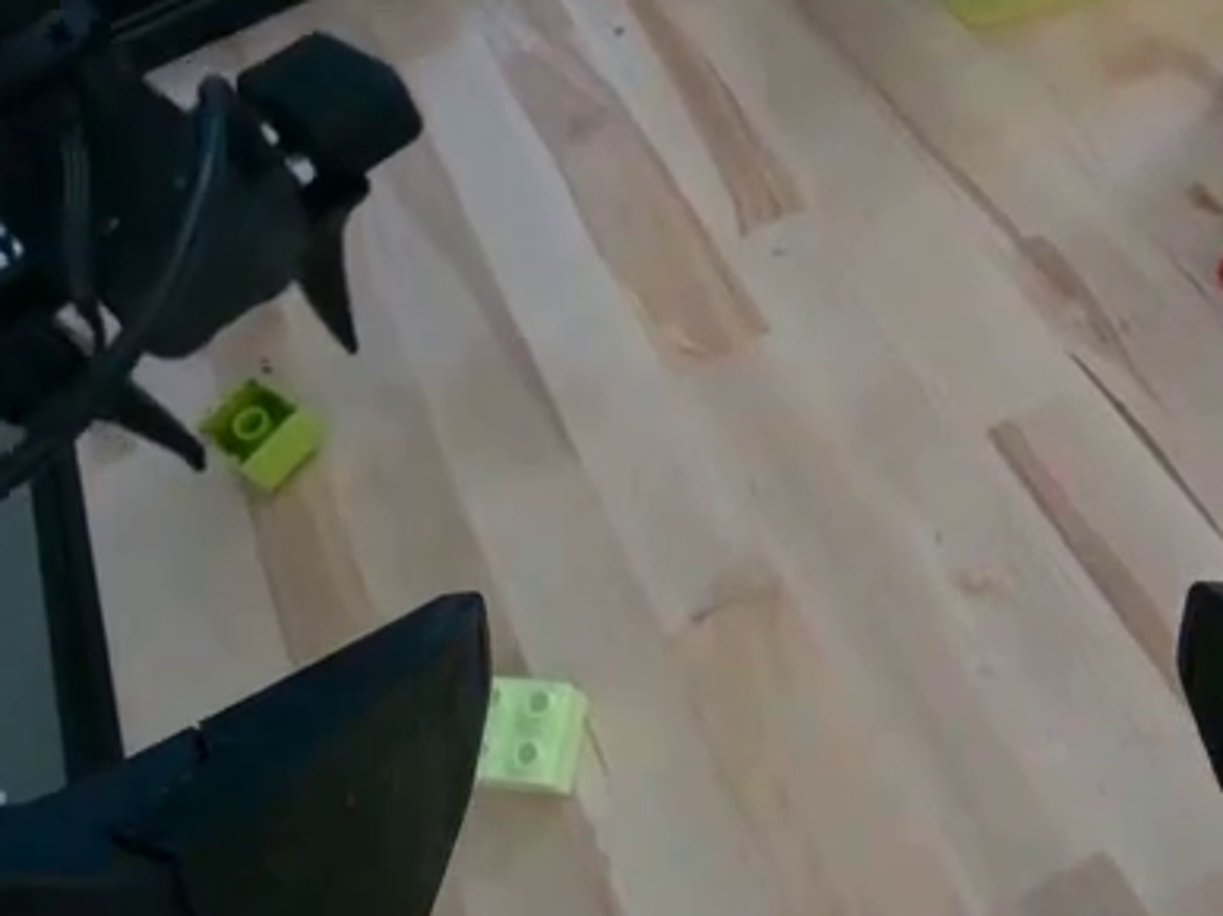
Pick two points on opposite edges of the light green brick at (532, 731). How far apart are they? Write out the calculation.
True span ≈ 3.4 cm
Edges: (525, 791), (539, 679)
Span in the image = sqrt((539 - 525)^2 + (791 - 679)^2) = 113 px
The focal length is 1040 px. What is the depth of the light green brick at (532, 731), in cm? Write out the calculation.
Depth = focal length * true span / span in the image = 1040 * 3.4 / 113 = 31.3 cm
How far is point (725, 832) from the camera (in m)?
0.315
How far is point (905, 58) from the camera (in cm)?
45.8
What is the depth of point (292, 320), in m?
0.439
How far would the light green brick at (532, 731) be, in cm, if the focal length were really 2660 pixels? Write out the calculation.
Depth = focal length * true span / span in the image = 2660 * 3.4 / 113 = 80.0 cm
